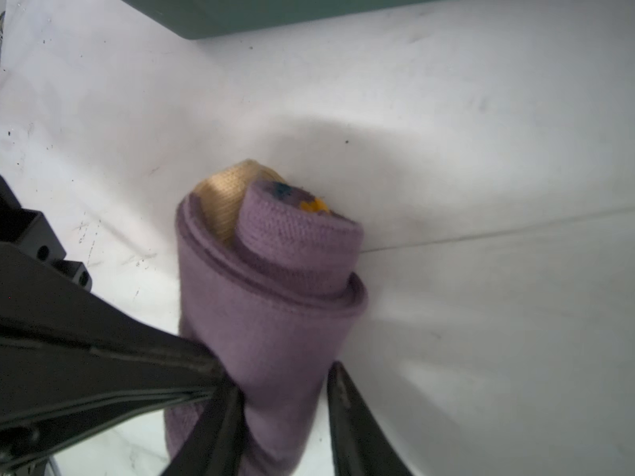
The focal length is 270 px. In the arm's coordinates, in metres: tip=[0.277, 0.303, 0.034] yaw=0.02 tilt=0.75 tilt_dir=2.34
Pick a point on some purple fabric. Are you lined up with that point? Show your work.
Purple fabric: at (274, 298)
Going straight down, the gripper lands at: (281, 377)
Error right in the picture ≈ 0.012 m (as if seen from straight overhead; perspective puts the point's pixel left of the landing spot)
Error up in the picture ≈ 0.031 m
Picture right, in the arm's axes = (cos(yaw), sin(yaw)) = (cos(0.02), sin(0.02)) = (1.000, 0.020)
Picture up, in the arm's axes = (-sin(yaw), cos(yaw)) = (-0.020, 1.000)
Move = error right × picture right + error up × picture up = 0.012 × (1.000, 0.020) + 0.031 × (-0.020, 1.000) = (0.011, 0.031) m
Target = tip + move = (0.277, 0.303) + (0.011, 0.031) = (0.288, 0.334) m
Length of the move = √(0.011² + 0.031²) = 0.033 m
Lined up (within 0.02 m)? 0.033 ≥ 0.02, so no
